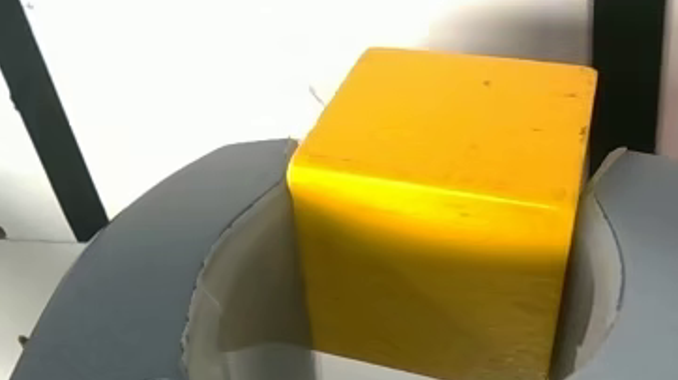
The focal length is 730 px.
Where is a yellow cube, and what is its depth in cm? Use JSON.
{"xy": [435, 176], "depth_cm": 10.1}
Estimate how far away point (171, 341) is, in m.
0.082
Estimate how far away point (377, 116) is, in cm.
11.4
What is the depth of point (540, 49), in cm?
19.2
